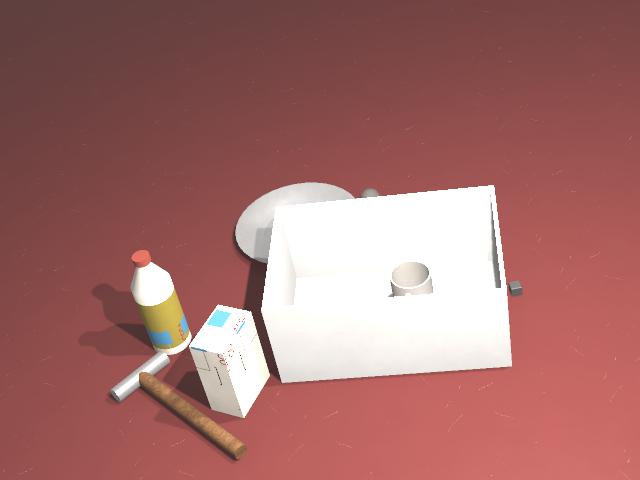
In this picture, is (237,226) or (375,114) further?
(375,114)

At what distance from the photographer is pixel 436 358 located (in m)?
1.64

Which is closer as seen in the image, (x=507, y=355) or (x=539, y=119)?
(x=507, y=355)

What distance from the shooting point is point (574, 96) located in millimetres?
2181

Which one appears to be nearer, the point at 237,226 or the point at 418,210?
the point at 418,210

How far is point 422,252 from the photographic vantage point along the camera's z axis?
1.82 m

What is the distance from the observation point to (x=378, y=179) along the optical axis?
6.808 ft

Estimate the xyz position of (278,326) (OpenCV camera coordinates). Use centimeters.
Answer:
(-6.6, 13.7, 160.7)

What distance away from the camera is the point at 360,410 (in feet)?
5.32

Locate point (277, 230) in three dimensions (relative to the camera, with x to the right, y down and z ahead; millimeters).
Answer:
(-73, -16, 1741)

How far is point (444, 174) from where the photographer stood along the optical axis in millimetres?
2051

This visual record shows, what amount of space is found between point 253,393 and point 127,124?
0.97 m

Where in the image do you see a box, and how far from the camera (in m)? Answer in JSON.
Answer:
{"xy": [230, 360], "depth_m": 1.578}

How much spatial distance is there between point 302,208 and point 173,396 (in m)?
0.39

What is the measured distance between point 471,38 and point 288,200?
0.70m

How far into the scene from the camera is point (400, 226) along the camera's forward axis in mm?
1788

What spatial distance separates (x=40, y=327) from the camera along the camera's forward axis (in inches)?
74.98

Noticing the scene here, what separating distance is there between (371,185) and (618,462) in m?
0.81
